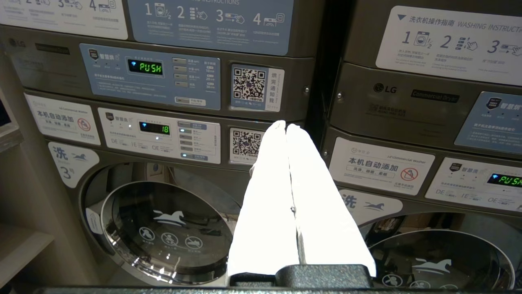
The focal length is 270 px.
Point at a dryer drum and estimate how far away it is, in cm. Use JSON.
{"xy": [167, 232], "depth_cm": 80.1}
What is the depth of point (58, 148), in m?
0.68
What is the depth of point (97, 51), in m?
0.52
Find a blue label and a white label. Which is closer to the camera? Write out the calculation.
Blue label: at (243, 25), depth: about 46.1 cm
White label: at (386, 168), depth: about 55.6 cm
Comparison: 46.1 < 55.6
Closer: blue label
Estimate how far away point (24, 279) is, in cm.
111.0
